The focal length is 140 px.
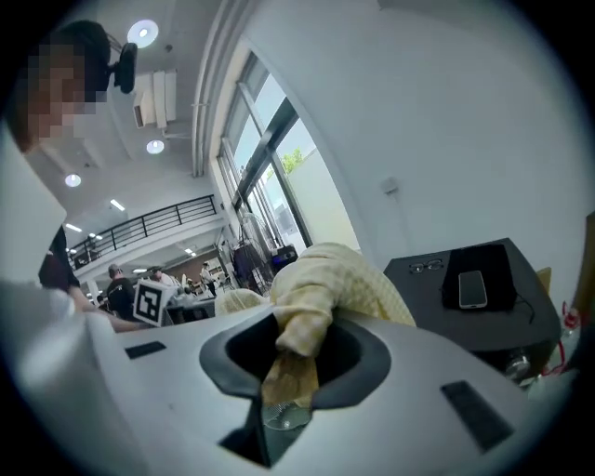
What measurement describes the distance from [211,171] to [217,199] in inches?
37.37

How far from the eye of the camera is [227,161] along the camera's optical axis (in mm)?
3663

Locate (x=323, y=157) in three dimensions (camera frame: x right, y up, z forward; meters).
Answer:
(0.236, 0.639, 1.050)

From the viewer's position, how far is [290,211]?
6.972ft

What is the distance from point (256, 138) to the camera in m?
2.153

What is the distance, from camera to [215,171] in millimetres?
3853

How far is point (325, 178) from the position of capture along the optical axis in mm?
1470

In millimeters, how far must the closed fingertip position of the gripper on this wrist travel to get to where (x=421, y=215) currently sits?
974

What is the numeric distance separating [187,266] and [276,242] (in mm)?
4995

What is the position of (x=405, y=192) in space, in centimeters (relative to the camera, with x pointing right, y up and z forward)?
(68.3, 25.9, 70.3)

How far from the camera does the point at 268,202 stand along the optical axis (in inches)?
101.10

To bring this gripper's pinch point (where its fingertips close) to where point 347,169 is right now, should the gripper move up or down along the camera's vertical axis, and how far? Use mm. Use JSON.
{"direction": "up", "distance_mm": 539}

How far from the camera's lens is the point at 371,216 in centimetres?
93.2

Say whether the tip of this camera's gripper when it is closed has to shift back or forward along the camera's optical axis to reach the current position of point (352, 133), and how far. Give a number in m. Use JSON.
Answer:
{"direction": "forward", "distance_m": 0.693}

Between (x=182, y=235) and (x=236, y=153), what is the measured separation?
311.8cm

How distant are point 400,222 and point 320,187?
100.6 centimetres

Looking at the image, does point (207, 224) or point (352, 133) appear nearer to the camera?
point (352, 133)

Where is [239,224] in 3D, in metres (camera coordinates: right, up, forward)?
(-1.646, 0.315, 4.003)

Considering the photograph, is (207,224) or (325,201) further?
(207,224)

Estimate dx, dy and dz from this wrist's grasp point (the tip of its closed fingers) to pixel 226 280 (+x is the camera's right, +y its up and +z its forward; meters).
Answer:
(-2.818, -1.831, 5.206)

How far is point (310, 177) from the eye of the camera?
162.9cm

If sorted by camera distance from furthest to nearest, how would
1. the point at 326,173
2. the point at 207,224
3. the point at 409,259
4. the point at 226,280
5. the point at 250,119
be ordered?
the point at 226,280 → the point at 207,224 → the point at 250,119 → the point at 326,173 → the point at 409,259

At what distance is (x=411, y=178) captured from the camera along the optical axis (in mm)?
648

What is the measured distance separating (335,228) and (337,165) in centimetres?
79.1

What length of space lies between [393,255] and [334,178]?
2.419 feet

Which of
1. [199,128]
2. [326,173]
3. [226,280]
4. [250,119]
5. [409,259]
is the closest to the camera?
[409,259]

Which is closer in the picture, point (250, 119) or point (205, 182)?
point (250, 119)
